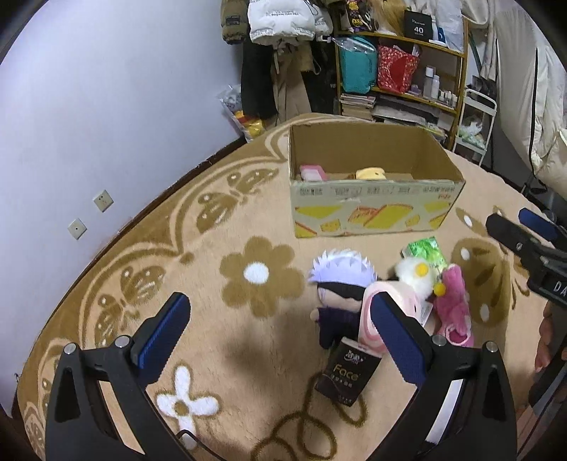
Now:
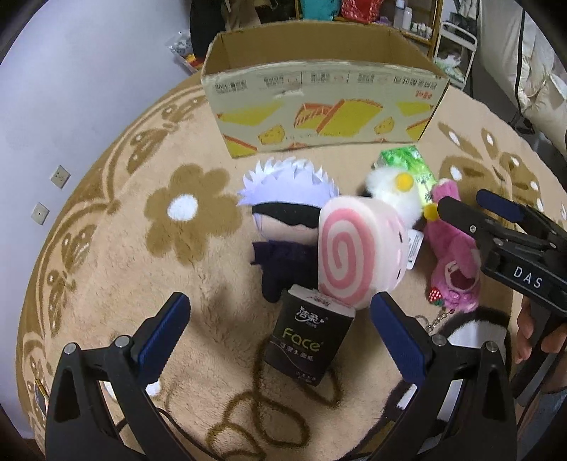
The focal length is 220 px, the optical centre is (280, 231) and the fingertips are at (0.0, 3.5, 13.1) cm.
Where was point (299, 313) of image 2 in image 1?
[347, 354]
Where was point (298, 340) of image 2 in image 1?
[343, 373]
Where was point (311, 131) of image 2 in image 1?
[359, 225]
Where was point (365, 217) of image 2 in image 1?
[393, 296]
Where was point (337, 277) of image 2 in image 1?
[372, 333]
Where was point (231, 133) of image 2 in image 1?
[301, 221]
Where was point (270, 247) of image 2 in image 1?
[329, 312]
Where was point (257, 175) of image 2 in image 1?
[322, 260]
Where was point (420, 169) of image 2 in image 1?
[435, 256]
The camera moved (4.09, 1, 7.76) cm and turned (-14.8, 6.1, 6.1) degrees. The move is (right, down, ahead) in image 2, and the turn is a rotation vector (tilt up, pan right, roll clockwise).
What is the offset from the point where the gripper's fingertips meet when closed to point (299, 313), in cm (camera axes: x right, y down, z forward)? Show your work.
Same point in image 1: (347, 354)
Lens distortion: too large to triangulate
Depth ≈ 12.9 cm
Right of the camera ≈ 1.1 cm
Down from the camera ≈ 5.0 cm
Offset = (right, down, depth) − fingertips = (1.1, 5.0, 12.9) − (0.0, 3.5, 13.1) = (1.1, 1.5, -0.2) cm
Between the fingers? maybe
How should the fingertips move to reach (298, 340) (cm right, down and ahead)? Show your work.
Same point in image 1: (343, 373)
Lens distortion: too large to triangulate
Depth ≈ 13.0 cm
Right of the camera ≈ 1.1 cm
Down from the camera ≈ 7.1 cm
Offset = (right, down, depth) − fingertips = (1.1, 7.1, 13.0) − (0.0, 3.5, 13.1) = (1.1, 3.6, -0.1) cm
Between the fingers? no
